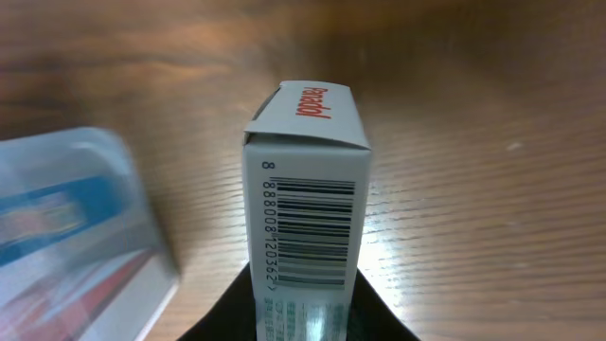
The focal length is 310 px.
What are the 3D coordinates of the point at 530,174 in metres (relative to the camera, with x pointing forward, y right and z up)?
(0.143, 0.108, -0.003)

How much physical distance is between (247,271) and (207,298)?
13.5 centimetres

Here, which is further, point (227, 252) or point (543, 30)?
point (227, 252)

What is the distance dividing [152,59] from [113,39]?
0.022m

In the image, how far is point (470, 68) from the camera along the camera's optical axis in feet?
0.435

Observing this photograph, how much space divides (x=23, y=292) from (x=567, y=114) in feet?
0.772

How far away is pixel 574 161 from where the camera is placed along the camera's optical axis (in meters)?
0.138

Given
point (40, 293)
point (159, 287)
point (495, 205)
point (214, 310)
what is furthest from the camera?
point (159, 287)

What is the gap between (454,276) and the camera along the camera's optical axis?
0.538 ft

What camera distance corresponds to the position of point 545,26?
12.4 centimetres

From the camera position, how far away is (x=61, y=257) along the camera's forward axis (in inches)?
5.05

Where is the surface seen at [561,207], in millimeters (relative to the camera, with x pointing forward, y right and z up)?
(145, 125, -18)

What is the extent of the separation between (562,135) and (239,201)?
0.158m

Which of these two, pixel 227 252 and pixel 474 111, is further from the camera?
pixel 227 252

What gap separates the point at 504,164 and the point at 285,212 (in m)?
0.128

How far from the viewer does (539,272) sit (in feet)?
0.513

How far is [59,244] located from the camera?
128 mm

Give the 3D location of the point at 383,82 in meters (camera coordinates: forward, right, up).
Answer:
(0.140, 0.038, 0.039)

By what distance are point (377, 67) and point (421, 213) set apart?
76mm

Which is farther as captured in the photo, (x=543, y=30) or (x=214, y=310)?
(x=543, y=30)

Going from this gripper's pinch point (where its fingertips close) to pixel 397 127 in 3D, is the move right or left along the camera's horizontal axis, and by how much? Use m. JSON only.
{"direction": "right", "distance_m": 0.046}

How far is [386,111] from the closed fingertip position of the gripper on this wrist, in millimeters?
88

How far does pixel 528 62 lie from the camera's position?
0.129m

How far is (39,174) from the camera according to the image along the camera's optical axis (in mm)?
121

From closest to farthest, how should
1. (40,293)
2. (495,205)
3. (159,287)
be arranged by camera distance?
(40,293) → (495,205) → (159,287)

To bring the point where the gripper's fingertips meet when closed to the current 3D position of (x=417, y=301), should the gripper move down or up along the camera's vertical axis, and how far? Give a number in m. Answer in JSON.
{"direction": "down", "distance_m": 0.040}

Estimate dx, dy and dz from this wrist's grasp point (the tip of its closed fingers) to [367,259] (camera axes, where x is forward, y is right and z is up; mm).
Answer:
(74, 37, -14)
